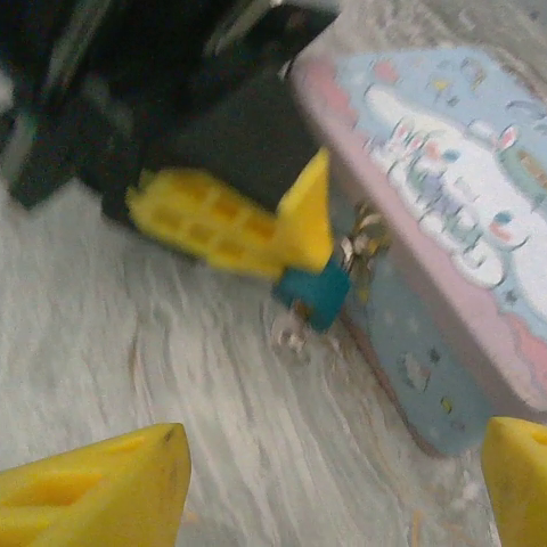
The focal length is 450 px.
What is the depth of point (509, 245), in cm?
16.4
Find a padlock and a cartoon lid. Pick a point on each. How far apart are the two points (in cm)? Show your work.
Padlock: pixel (312, 294), depth ≈ 15.1 cm
Cartoon lid: pixel (478, 217), depth ≈ 16.9 cm
Difference across the image ≈ 6.8 cm
Depth difference = 16.9 − 15.1 = 1.8 cm
Straight-line distance = √(difference across the image² + depth difference²) = √(6.8² + 1.8²) = 7.0 cm
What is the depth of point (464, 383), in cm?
15.2
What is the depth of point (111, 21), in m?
0.099
